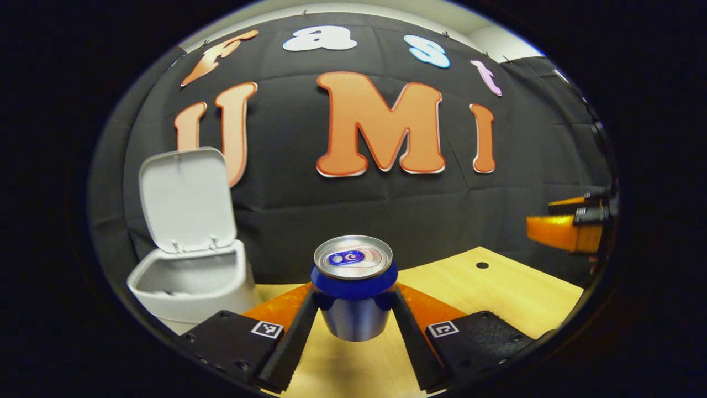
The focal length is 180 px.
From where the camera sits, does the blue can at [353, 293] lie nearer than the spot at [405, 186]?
yes

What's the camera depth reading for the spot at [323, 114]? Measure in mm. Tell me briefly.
Roughly 393 millimeters from the viewpoint.

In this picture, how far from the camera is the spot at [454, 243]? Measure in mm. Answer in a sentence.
The spot at [454, 243] sits about 615 millimeters away.

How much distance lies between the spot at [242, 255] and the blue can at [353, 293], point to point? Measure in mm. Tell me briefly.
~252 millimeters

